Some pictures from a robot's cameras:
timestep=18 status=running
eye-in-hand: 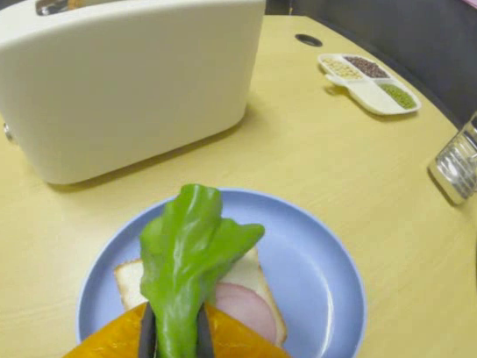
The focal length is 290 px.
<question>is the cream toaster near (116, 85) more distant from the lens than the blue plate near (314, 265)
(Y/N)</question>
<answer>N</answer>
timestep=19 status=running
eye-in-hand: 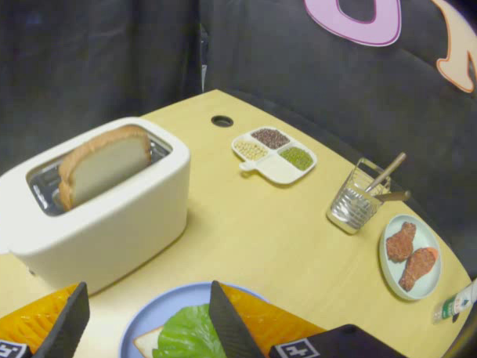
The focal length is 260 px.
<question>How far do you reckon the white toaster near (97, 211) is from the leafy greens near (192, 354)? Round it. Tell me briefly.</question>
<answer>Approximately 20cm.</answer>
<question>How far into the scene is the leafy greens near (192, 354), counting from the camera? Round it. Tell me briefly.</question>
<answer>I'd say 20cm.</answer>
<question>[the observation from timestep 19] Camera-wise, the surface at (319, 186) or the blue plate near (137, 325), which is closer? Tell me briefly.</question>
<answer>The blue plate near (137, 325) sits closer.</answer>
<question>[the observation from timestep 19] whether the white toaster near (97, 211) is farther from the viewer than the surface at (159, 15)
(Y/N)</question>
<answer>N</answer>
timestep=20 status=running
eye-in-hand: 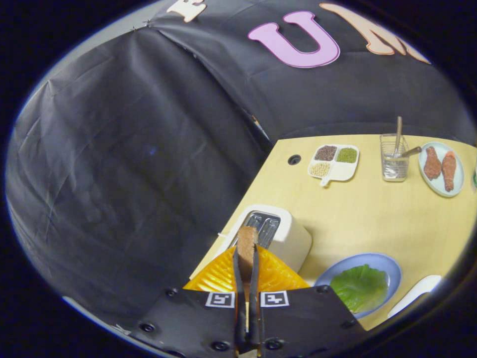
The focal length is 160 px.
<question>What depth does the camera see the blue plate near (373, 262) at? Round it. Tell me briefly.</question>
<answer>Maybe 20cm.</answer>
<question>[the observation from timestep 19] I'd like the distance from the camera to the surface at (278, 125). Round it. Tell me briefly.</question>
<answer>Looks like 68cm.</answer>
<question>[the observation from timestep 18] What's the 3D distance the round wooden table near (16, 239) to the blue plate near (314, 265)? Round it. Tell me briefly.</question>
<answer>Somewhere around 25cm.</answer>
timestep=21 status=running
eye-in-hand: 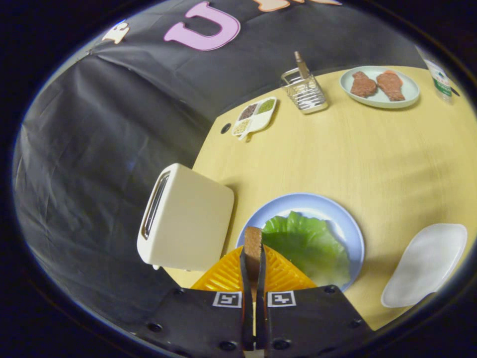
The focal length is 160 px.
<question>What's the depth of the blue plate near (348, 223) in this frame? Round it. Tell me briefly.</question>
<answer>Roughly 17cm.</answer>
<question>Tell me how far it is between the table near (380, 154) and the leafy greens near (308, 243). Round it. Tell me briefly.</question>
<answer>That's roughly 20cm.</answer>
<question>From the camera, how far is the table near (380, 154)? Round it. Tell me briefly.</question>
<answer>Maybe 18cm.</answer>
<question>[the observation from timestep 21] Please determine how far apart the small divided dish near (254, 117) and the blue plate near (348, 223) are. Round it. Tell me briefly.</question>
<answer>Best guess: 43cm.</answer>
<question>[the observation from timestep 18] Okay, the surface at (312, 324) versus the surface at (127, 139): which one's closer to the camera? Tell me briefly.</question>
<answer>The surface at (312, 324) is nearer.</answer>
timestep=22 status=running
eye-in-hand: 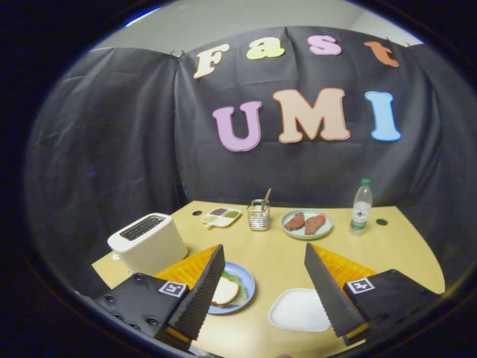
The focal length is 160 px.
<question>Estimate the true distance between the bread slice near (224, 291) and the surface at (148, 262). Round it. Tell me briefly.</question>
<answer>Around 22cm, point to point.</answer>
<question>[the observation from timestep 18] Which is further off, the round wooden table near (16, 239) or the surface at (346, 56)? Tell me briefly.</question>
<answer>The surface at (346, 56) lies farther out.</answer>
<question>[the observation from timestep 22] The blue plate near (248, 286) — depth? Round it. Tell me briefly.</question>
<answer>The camera is 32cm from the blue plate near (248, 286).</answer>
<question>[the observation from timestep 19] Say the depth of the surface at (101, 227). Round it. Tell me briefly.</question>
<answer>About 20cm from the camera.</answer>
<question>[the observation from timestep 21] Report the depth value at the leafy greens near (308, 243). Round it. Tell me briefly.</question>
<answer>It's 19cm away.</answer>
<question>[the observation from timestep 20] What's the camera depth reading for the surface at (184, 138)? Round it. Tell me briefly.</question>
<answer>Roughly 64cm from the viewpoint.</answer>
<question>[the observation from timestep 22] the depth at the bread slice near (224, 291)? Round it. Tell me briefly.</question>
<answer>It's about 29cm away.</answer>
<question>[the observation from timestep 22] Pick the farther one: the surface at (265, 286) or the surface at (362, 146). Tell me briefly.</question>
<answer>The surface at (362, 146), by depth.</answer>
